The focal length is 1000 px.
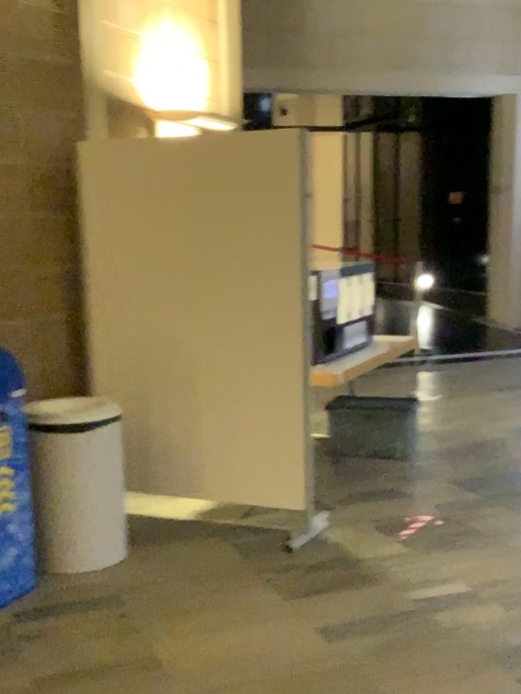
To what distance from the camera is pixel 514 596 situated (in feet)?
13.2

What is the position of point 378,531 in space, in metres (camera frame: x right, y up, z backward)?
(0.58, -0.91, -4.89)

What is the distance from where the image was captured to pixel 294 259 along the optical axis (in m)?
4.73

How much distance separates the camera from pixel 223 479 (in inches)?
192

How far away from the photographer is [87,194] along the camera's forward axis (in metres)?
4.98

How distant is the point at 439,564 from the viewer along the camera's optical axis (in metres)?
4.43

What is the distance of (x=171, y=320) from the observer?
4.92 m

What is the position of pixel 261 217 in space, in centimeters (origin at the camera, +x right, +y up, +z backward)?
(0, 60, -472)

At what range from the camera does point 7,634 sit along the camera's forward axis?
3.79 m

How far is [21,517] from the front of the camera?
4.11 meters

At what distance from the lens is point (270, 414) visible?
4801 millimetres

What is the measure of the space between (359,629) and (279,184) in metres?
2.06

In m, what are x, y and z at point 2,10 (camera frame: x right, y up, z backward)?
(-1.19, 1.55, -4.74)
